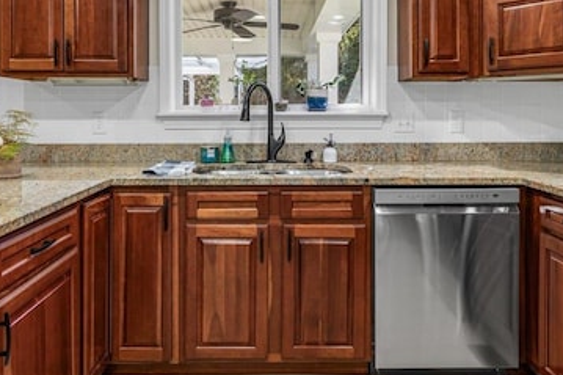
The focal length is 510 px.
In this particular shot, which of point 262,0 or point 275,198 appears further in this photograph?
point 262,0

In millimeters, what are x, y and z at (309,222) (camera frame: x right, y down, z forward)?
(131, 154, 2432)

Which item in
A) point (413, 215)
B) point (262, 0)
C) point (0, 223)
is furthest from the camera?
point (262, 0)

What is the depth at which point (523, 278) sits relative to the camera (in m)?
2.45

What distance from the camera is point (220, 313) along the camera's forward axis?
2461 millimetres

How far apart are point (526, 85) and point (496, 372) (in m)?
1.65

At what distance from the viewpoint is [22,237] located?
156 cm

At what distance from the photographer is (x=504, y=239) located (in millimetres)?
2407

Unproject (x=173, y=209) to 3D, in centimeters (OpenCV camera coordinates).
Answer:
(-51, 10, 241)

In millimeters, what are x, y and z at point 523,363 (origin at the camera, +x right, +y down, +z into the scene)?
(1125, 807, 2521)

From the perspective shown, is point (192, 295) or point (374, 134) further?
point (374, 134)

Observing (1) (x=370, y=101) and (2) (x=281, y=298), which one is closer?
(2) (x=281, y=298)

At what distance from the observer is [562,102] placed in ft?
10.2

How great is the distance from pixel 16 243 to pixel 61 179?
2.88 ft

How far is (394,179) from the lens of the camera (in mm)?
2381

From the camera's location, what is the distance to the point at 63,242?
190 cm

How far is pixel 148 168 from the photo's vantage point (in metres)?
2.71

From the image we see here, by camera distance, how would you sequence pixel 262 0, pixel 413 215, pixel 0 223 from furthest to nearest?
pixel 262 0 → pixel 413 215 → pixel 0 223

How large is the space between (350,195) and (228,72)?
4.08ft

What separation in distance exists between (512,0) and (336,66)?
3.56 feet

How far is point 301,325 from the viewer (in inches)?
97.7

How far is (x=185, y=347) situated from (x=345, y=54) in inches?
76.3

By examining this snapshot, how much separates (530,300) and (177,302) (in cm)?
163
